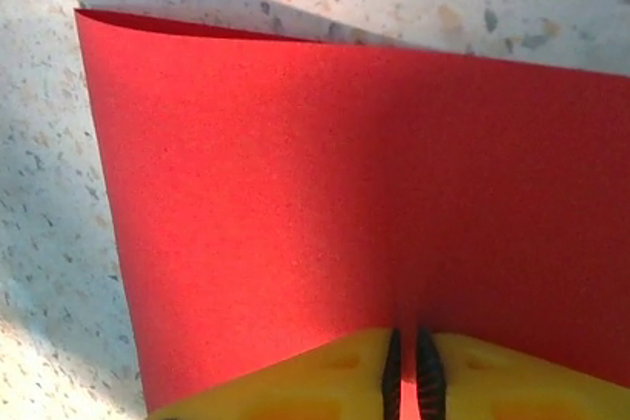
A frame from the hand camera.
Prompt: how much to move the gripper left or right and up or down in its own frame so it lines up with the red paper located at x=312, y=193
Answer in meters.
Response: Left: 0.015 m and up: 0.025 m

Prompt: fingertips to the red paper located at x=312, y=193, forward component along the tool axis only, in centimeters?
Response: 0.8 cm

